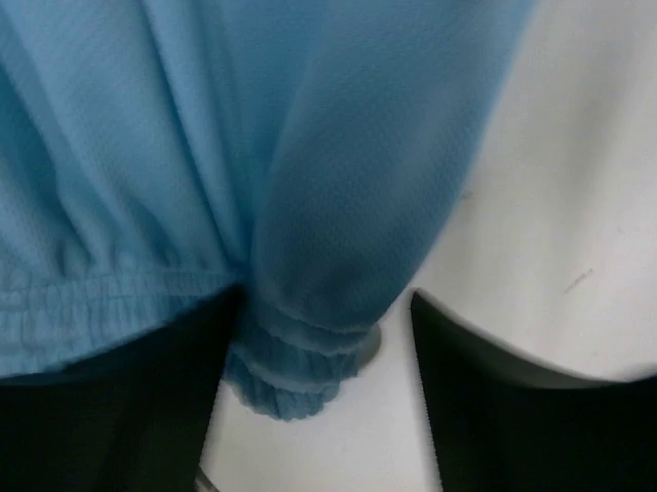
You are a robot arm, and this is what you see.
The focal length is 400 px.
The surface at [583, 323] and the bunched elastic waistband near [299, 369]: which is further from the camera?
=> surface at [583, 323]
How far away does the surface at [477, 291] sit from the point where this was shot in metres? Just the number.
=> 0.182
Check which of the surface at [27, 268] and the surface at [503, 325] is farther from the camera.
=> surface at [503, 325]
